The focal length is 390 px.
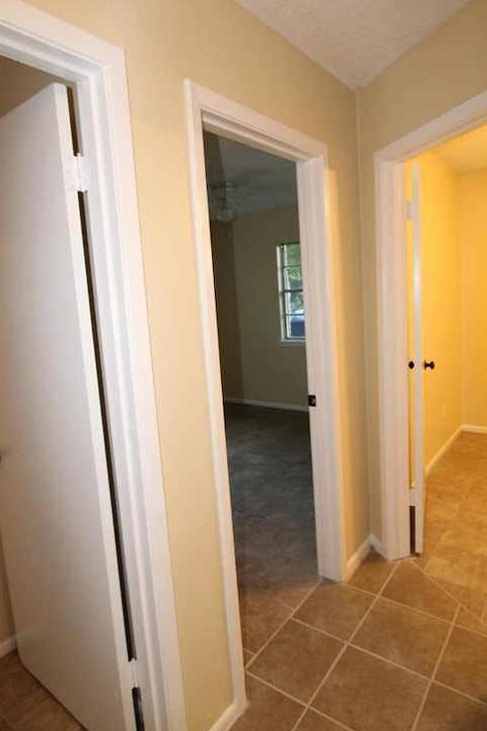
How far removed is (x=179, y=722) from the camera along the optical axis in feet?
4.12

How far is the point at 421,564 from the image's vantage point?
84.6 inches

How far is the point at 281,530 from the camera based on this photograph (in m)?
2.62

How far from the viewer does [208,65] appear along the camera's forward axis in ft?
3.88

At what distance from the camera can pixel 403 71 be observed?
1.62 m

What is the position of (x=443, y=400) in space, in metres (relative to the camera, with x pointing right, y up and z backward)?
(1.81, -0.30, -3.52)

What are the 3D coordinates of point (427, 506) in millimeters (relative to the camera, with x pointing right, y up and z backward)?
(1264, -954, -2720)

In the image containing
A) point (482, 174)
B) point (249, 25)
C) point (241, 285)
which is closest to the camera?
point (249, 25)

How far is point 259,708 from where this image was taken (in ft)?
4.90

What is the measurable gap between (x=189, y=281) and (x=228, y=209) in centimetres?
360

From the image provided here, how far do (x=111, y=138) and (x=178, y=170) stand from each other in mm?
213

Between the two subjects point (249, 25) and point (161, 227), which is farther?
point (249, 25)

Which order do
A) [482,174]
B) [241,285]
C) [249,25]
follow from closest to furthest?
[249,25] → [482,174] → [241,285]

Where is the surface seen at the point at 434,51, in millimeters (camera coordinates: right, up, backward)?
(761, 1254, -1463)

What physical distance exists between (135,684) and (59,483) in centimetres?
65

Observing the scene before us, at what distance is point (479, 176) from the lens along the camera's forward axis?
11.7 feet

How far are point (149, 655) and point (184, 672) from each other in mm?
147

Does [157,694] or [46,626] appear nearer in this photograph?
[157,694]

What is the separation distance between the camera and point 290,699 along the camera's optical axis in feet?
4.97

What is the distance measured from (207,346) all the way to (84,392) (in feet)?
1.24

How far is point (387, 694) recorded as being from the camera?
1.49 meters

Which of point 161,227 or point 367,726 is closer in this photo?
point 161,227

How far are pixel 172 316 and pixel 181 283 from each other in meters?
0.11
